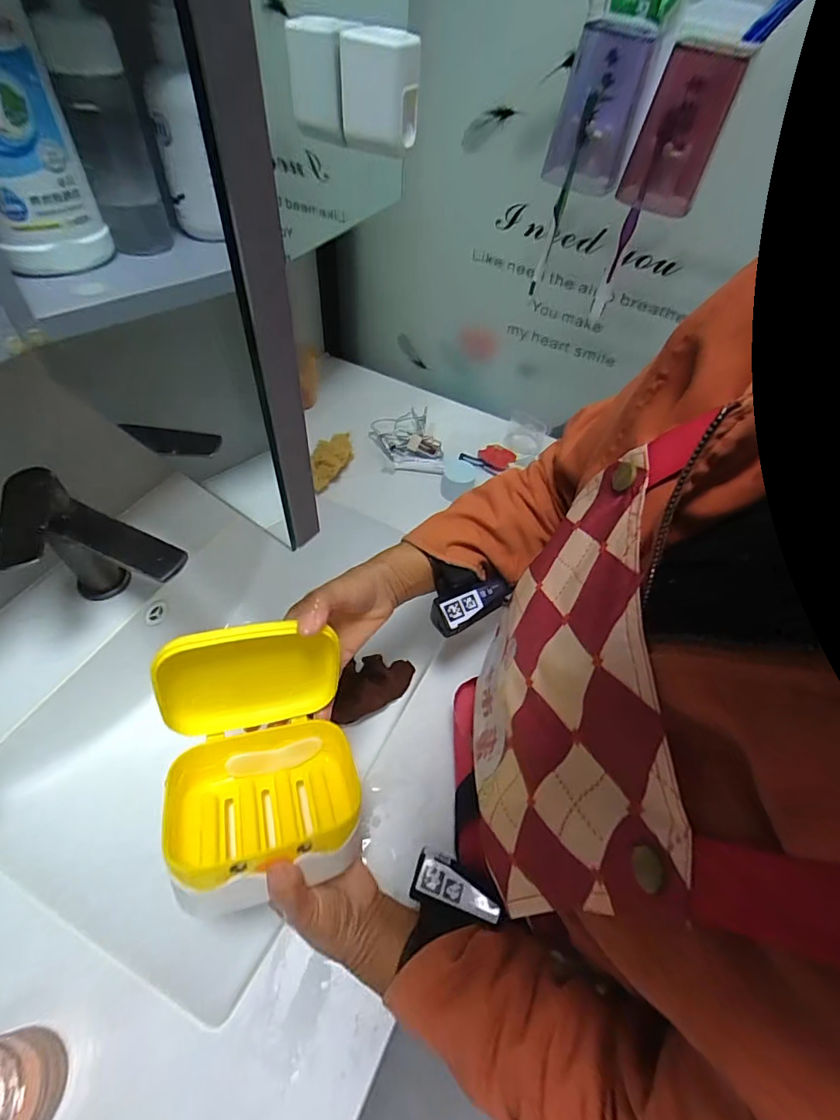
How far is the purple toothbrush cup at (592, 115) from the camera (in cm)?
43.1
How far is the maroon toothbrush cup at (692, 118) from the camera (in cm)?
41.6
